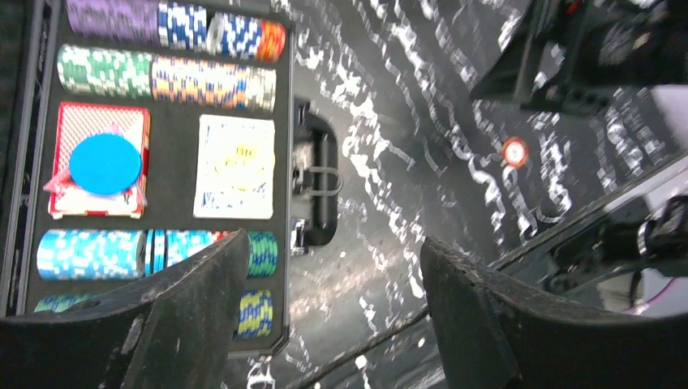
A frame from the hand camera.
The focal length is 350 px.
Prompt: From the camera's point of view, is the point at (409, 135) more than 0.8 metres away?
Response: No

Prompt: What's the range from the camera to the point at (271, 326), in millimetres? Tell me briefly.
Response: The camera is separated from the point at (271, 326) by 302 millimetres.

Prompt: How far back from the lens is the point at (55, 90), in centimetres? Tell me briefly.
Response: Relative to the camera, the point at (55, 90) sits at a depth of 28.6 centimetres.

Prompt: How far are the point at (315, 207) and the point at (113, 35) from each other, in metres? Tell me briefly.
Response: From the point at (315, 207) to the point at (113, 35) it is 0.238 metres.

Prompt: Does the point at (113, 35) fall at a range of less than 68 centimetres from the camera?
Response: Yes

